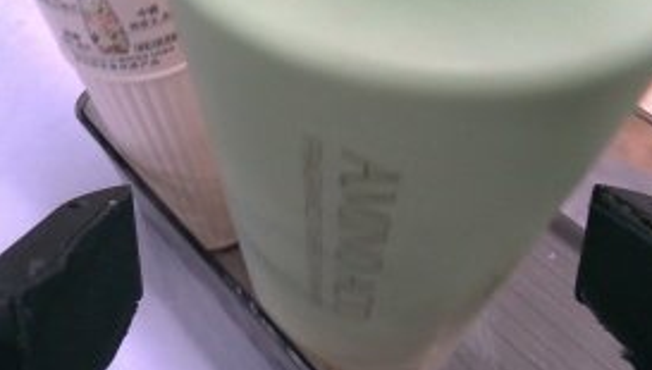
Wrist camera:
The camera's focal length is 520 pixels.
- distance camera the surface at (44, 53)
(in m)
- 0.318 m
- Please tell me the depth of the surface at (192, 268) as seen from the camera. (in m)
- 0.228 m
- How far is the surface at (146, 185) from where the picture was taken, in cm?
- 17.5 cm
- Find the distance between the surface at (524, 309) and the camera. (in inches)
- 9.0 in
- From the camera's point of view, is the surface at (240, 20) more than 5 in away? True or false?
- false
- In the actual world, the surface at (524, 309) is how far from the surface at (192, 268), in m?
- 0.146 m
